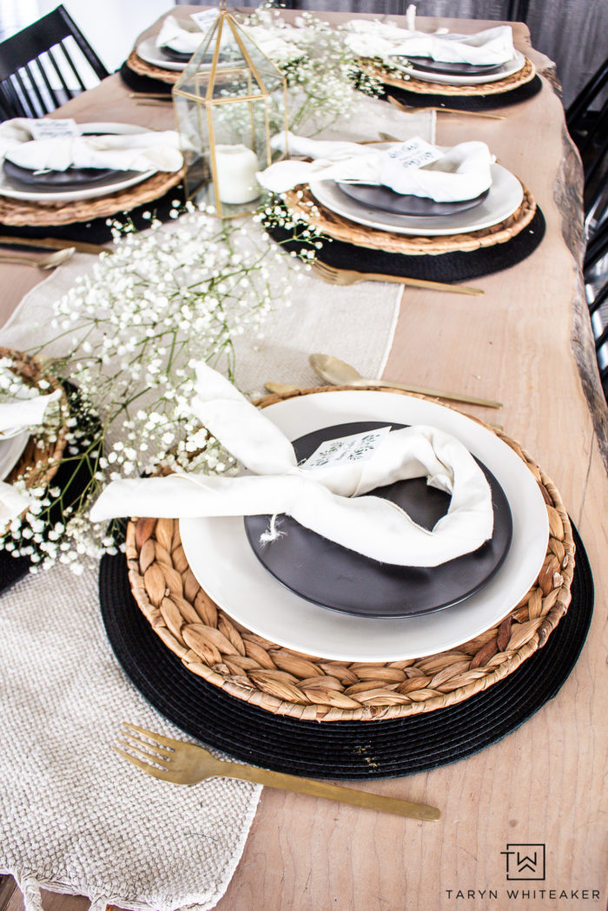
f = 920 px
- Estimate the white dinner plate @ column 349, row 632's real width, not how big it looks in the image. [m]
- Approximately 0.264 m.
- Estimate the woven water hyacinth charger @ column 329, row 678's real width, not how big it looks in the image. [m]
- Approximately 0.316 m.
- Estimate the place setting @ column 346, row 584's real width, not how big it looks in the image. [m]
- Approximately 0.361 m.
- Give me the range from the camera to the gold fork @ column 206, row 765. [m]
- Maybe 0.631 m.
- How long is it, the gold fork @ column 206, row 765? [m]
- Looks like 0.227 m.
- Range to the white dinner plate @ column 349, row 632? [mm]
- Close to 658 mm.
